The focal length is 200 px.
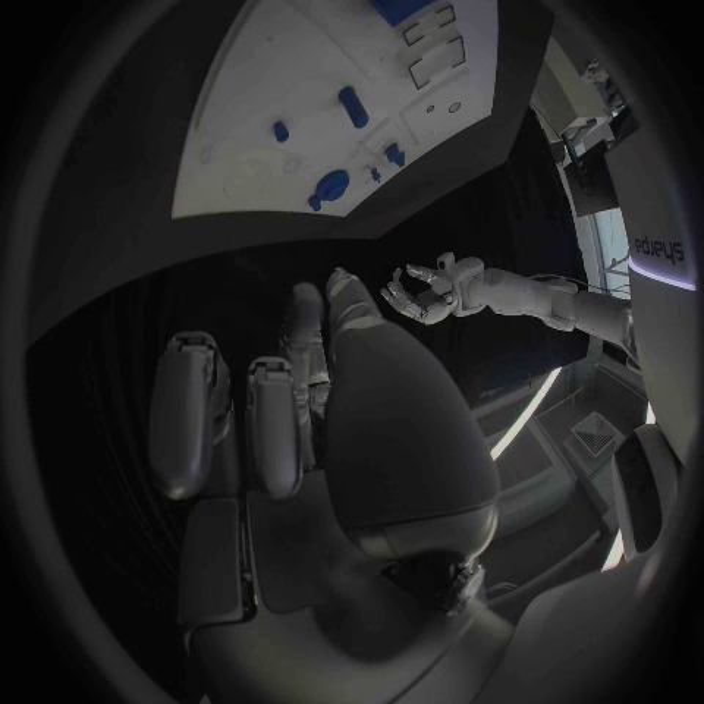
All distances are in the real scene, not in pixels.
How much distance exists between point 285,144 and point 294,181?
2.88 inches

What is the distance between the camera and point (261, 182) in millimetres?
211

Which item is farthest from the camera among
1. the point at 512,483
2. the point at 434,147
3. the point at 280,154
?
the point at 512,483

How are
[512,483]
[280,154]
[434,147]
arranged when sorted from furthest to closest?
[512,483], [434,147], [280,154]

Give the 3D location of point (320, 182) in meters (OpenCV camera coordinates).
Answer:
(-0.043, -0.221, 0.276)

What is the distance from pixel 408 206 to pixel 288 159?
51.6 centimetres

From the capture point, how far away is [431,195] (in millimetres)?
572

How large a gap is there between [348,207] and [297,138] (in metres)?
0.26

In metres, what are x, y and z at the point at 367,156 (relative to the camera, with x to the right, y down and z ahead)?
(0.033, -0.257, 0.263)

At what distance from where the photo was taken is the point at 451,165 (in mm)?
394

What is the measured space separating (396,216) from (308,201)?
433 millimetres

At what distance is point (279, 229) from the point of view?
1.153ft

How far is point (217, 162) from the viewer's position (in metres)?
0.14

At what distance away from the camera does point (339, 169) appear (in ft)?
0.88

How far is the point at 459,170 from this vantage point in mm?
443

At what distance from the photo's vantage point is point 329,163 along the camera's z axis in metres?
0.24

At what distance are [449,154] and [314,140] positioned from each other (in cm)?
35.9

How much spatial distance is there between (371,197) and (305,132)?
28.7cm

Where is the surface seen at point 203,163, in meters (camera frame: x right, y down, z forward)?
(-0.144, -0.151, 0.131)

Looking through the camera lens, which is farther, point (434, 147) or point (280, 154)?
point (434, 147)

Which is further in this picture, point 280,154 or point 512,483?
point 512,483

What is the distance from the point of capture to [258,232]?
12.55 inches
